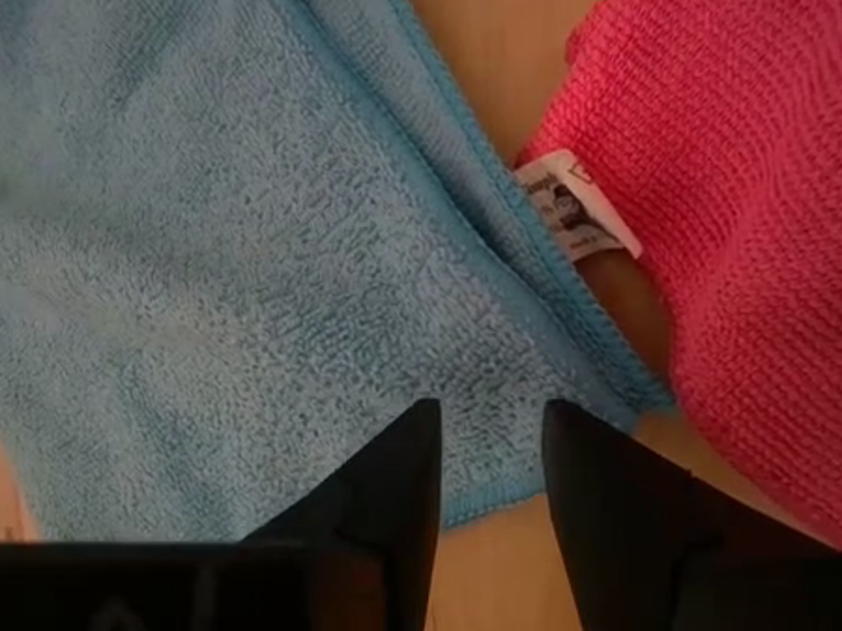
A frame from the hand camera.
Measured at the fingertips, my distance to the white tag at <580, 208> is 4.7 cm.
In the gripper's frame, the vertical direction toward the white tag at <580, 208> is up.
